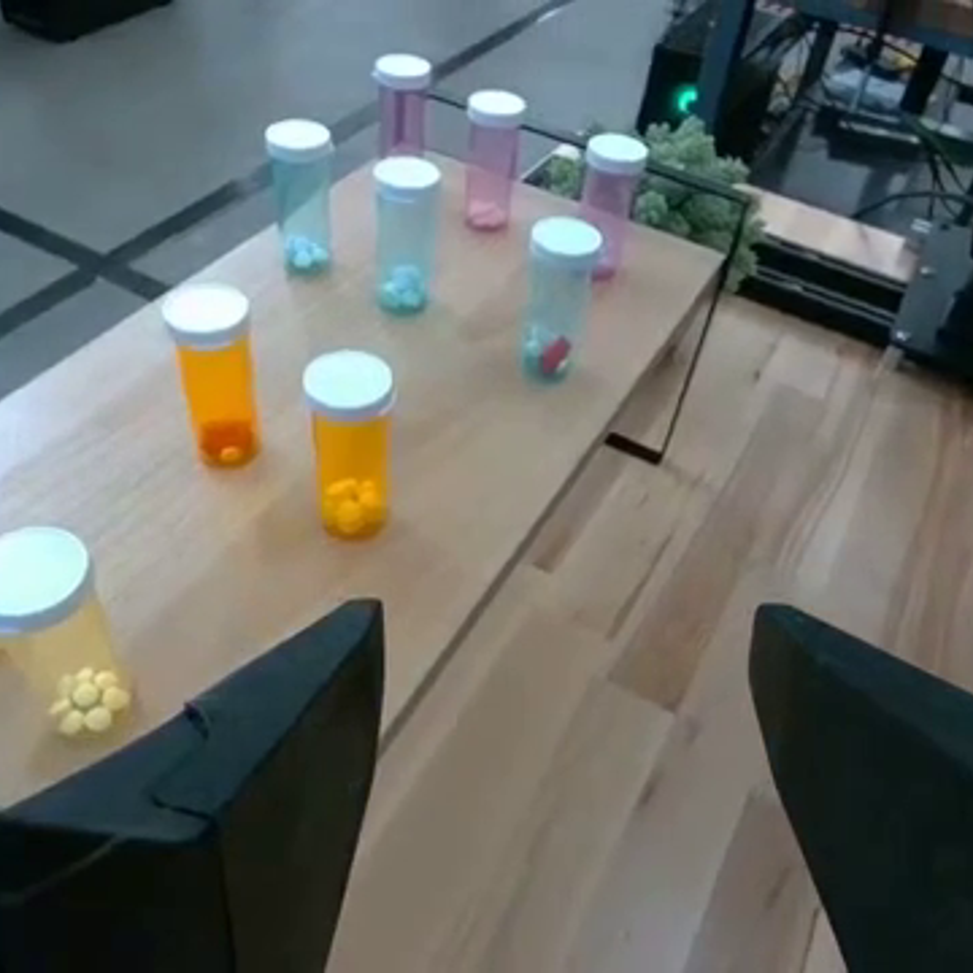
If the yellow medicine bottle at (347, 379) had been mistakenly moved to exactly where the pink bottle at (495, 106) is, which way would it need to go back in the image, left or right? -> Left
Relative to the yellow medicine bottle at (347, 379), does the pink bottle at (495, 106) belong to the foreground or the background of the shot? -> The background
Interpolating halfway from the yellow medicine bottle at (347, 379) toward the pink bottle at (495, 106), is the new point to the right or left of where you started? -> Right
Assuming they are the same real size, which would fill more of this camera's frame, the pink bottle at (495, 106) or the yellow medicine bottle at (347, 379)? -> The yellow medicine bottle
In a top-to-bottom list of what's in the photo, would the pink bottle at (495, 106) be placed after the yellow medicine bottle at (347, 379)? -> No
